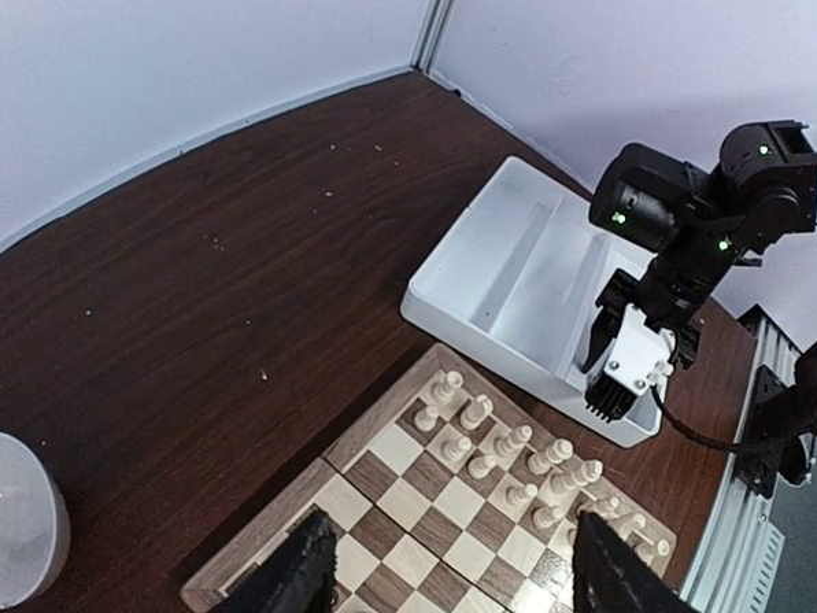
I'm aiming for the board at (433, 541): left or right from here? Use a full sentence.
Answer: The board at (433, 541) is positioned to the gripper's left.
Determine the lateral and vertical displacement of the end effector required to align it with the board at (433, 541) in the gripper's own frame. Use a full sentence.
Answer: To line the gripper up with the board at (433, 541) in its own frame, it should move 14 millimetres left and 191 millimetres down.
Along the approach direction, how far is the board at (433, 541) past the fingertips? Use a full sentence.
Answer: The approach depth from the fingertips to the board at (433, 541) is about 135 millimetres.
